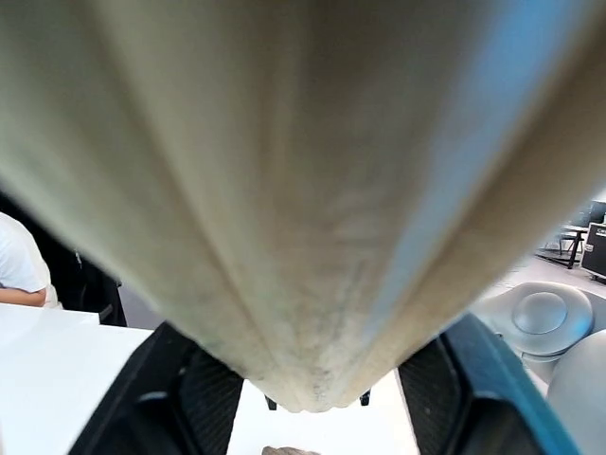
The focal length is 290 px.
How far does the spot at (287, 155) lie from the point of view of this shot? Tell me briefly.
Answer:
4.2 centimetres.
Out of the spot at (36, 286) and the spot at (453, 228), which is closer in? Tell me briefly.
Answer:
It's the spot at (453, 228).
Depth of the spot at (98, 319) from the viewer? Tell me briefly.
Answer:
It's 72.3 centimetres away.
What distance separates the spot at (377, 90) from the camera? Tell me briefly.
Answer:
About 4.1 centimetres from the camera.
